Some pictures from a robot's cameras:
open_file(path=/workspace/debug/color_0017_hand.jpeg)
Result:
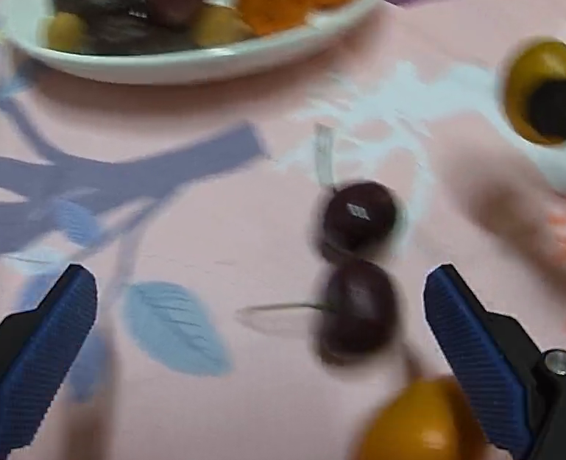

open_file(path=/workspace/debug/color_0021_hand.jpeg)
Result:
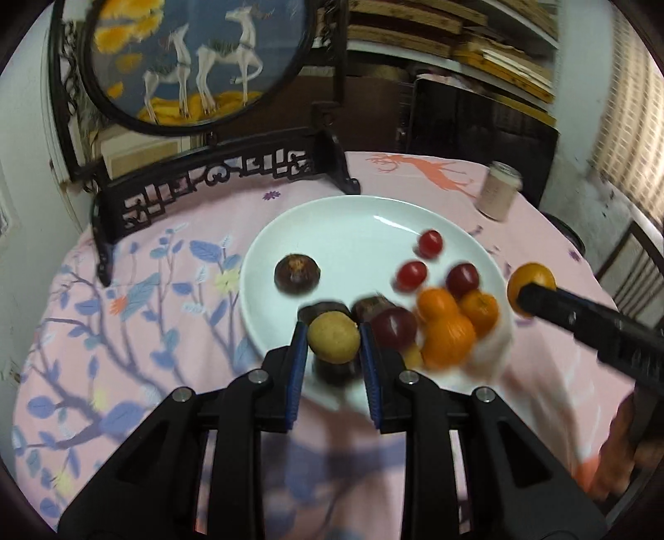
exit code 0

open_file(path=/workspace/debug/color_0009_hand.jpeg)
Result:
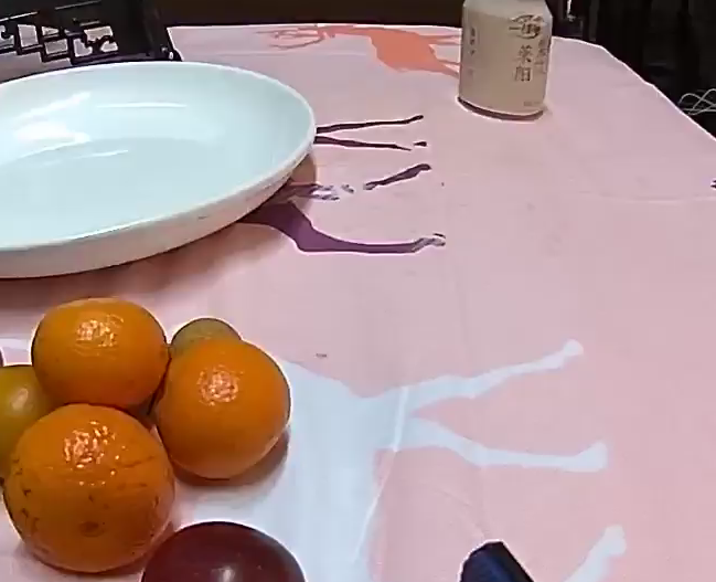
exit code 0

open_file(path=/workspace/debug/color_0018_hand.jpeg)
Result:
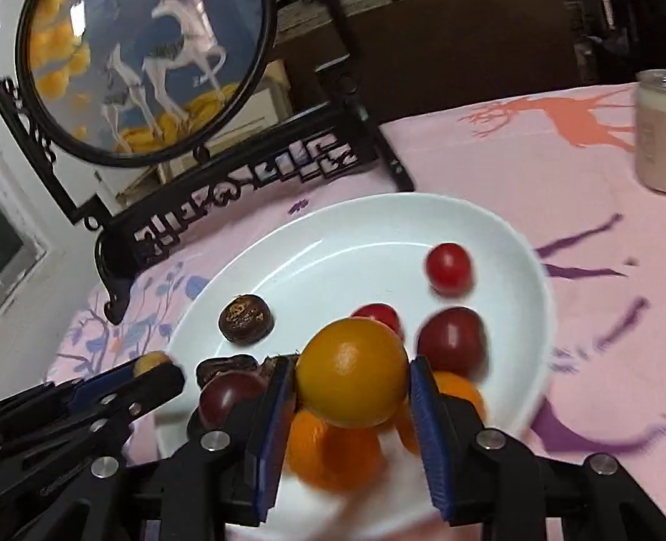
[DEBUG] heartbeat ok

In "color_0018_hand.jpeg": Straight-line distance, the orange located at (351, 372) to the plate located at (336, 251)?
20.4 centimetres.
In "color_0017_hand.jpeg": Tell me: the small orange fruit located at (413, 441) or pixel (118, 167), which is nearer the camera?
The small orange fruit located at (413, 441).
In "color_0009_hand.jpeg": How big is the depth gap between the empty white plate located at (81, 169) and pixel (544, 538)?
17.7 centimetres.
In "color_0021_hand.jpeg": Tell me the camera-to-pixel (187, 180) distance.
29.0 centimetres.
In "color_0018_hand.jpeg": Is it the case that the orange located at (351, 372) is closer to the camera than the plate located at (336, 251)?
Yes.
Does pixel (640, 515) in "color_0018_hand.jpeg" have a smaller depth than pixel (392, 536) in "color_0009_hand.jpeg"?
Yes.
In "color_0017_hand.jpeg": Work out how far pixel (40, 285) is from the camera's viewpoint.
15.3 centimetres.
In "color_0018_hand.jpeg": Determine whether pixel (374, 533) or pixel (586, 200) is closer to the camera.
Pixel (374, 533).
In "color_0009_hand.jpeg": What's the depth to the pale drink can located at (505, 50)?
43.8 centimetres.
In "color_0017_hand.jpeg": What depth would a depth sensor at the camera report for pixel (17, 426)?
6.9 centimetres.
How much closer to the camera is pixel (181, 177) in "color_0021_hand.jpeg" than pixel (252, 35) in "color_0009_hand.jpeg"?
33.9 centimetres.
